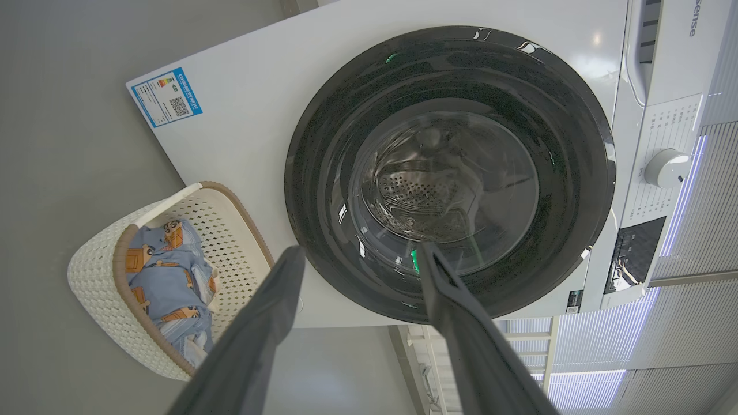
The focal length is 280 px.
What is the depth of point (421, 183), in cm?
47.9
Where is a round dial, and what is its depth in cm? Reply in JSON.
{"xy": [665, 167], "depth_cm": 36.1}
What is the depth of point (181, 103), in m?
0.417
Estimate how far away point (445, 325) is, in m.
0.077
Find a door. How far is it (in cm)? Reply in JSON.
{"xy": [322, 143], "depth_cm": 38.8}
